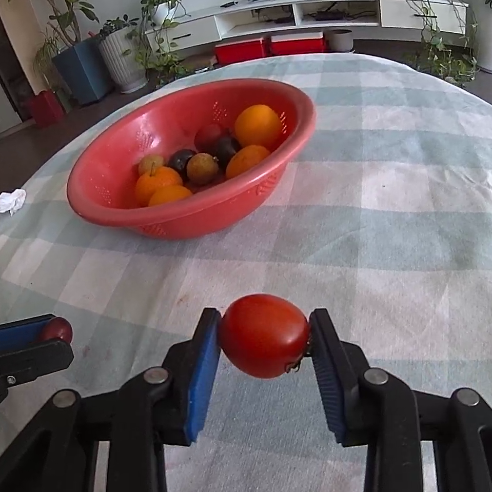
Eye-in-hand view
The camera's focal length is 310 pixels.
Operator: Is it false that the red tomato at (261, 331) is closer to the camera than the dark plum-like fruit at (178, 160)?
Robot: no
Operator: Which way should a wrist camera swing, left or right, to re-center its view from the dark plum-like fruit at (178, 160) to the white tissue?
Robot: left
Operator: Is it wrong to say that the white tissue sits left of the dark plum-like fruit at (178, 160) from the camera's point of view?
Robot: no
